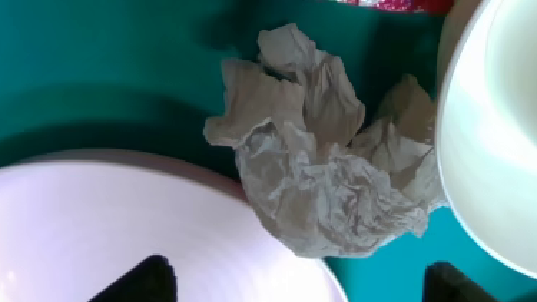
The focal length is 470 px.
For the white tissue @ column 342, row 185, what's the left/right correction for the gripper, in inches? 0.5 in right, more or less.
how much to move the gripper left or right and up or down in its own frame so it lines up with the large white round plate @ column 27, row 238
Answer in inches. Move the gripper 4.4 in left and 2.3 in down.
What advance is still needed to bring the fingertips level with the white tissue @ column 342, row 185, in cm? 3.5 cm more.
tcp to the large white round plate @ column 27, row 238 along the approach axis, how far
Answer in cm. Roughly 7.9 cm.
